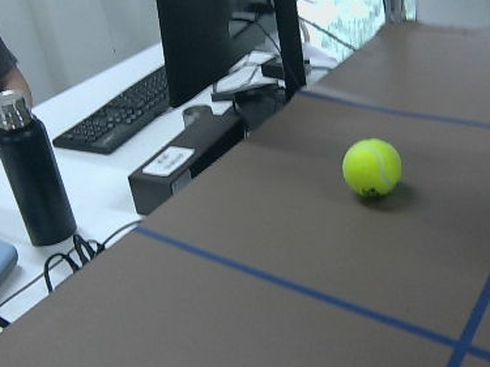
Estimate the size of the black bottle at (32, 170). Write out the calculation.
True size ≈ 23.2 cm
Edges: (3, 92), (59, 241)
Apparent size = √((59 − 3)² + (241 − 92)²) = 159 px
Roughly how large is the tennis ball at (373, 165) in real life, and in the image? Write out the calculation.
True size ≈ 6.9 cm
Edges: (351, 188), (393, 146)
Apparent size = √((393 − 351)² + (188 − 146)²) = 59 px
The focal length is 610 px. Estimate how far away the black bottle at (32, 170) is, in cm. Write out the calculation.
Depth = focal length × true size / apparent size = 610 × 23.2 / 159 = 89.0 cm
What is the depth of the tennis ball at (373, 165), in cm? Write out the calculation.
Depth = focal length × true size / apparent size = 610 × 6.9 / 59 = 71.3 cm
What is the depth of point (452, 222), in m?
0.664
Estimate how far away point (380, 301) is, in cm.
57.5
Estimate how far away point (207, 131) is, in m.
1.024
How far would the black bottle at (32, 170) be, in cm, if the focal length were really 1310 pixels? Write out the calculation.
Depth = focal length × true size / apparent size = 1310 × 23.2 / 159 = 191.1 cm
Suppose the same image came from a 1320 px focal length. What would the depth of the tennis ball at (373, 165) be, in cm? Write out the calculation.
Depth = focal length × true size / apparent size = 1320 × 6.9 / 59 = 154.4 cm
